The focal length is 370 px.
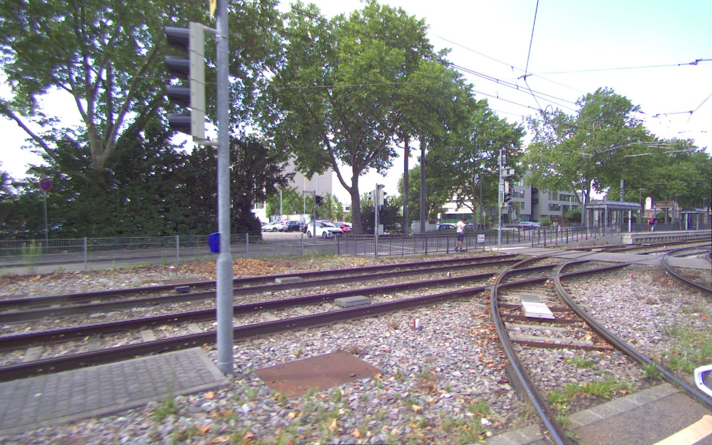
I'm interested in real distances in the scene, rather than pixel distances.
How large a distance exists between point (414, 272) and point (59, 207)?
18.8 meters

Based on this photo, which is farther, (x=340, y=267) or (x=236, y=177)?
(x=236, y=177)

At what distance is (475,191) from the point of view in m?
39.5

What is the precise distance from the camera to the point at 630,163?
47.4m

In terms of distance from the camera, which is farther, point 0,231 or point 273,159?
point 273,159

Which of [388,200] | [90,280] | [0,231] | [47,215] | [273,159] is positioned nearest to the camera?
[90,280]

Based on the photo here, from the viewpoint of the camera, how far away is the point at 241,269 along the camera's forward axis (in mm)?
11642

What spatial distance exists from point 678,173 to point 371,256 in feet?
246

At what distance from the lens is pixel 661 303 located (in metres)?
6.75

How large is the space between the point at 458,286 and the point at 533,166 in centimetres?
5216

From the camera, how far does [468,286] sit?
8.49m

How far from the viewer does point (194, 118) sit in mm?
3627

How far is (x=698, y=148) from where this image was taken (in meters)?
69.8

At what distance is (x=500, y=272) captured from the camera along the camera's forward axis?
11.0 meters

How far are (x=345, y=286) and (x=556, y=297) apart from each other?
4.44 m

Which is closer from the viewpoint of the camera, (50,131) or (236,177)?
(50,131)

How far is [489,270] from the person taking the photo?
11.2 meters

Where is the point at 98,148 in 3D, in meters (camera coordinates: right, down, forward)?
(-14.02, -3.95, 19.69)

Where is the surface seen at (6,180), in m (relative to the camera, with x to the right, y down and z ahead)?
(-17.32, -2.10, 17.97)

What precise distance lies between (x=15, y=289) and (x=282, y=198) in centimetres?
5510

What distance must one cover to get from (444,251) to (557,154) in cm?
4031

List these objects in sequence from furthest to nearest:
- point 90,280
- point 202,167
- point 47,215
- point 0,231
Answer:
point 202,167, point 47,215, point 0,231, point 90,280

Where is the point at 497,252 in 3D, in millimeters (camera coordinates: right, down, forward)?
(6441, 1219, 16986)
